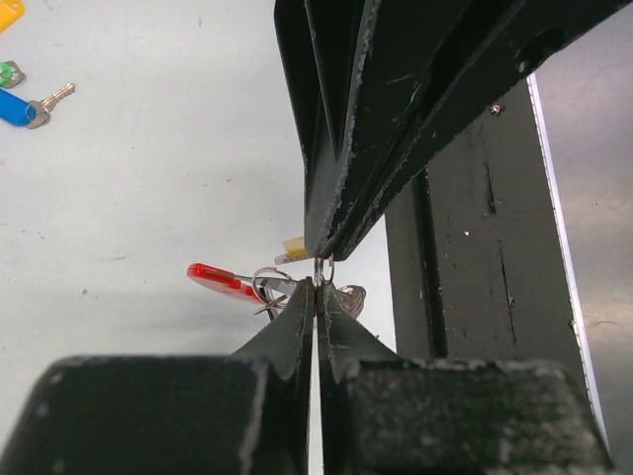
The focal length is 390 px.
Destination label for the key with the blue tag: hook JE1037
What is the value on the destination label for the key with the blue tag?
JE1037
So how far away from us is the spot @ x=603, y=179 in this picture?
36.8 cm.
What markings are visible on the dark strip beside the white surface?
Scratches and scuffs
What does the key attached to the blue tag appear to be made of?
The key appears to be made of metal.
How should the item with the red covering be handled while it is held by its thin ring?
Grip the ring firmly and lift slowly
